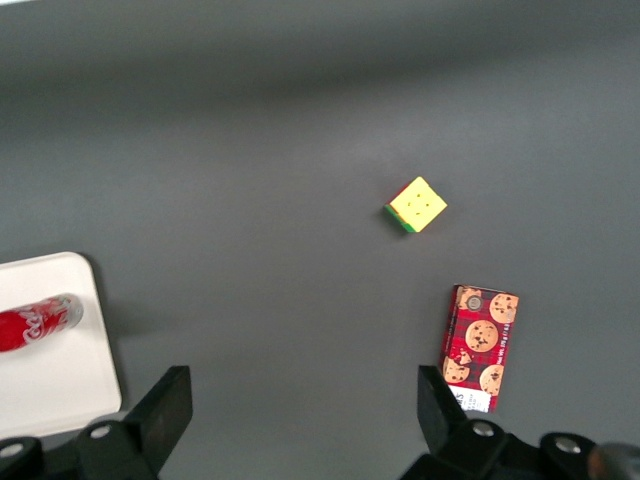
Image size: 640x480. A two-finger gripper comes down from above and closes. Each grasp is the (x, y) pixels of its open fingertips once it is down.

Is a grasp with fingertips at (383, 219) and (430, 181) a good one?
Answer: Yes

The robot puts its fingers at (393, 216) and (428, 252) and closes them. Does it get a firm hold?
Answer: No

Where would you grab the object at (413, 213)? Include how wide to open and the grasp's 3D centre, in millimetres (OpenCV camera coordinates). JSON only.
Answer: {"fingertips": [[396, 185], [432, 221]], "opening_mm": 75, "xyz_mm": [131, -53, 562]}

